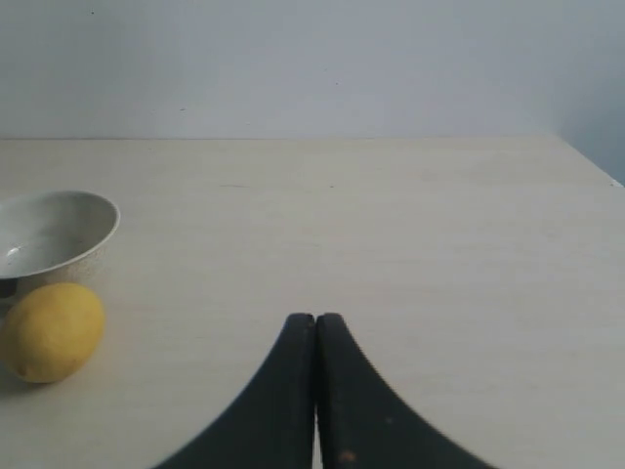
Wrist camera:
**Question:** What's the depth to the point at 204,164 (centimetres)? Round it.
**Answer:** The distance from the camera to the point at 204,164 is 61 cm.

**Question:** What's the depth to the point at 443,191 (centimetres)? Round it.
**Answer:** The distance from the camera to the point at 443,191 is 56 cm.

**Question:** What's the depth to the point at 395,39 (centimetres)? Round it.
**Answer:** The distance from the camera to the point at 395,39 is 62 cm.

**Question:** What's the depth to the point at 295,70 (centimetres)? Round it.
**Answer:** The distance from the camera to the point at 295,70 is 63 cm.

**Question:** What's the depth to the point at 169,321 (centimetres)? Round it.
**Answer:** The distance from the camera to the point at 169,321 is 37 cm.

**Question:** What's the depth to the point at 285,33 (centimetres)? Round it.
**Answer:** The distance from the camera to the point at 285,33 is 60 cm.

